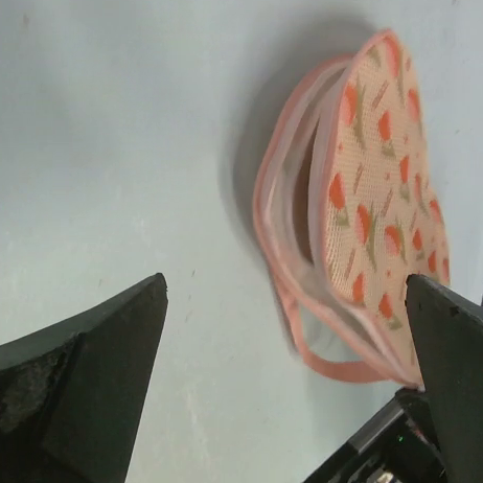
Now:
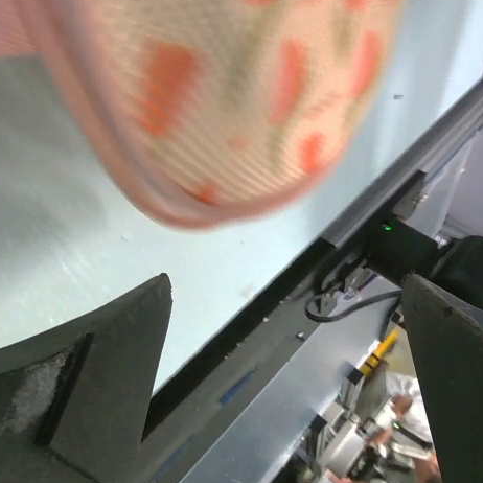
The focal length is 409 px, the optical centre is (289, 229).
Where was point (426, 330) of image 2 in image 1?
on the gripper
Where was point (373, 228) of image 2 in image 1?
[389, 438]
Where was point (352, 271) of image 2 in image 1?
[372, 473]
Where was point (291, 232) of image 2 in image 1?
[320, 445]
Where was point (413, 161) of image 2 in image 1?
hidden
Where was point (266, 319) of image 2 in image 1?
out of view
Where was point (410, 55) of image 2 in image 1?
hidden
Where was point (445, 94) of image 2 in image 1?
hidden
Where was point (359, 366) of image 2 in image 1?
out of view
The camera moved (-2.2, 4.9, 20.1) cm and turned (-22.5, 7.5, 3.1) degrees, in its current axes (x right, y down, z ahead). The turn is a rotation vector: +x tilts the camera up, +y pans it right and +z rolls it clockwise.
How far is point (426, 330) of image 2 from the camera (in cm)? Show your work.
Match in image 1: it moves with the camera, so can't triangulate
Depth: about 12.2 cm
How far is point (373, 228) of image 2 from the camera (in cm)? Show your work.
Match in image 1: (389, 438)
Lens distortion: too large to triangulate
Depth: about 42.3 cm
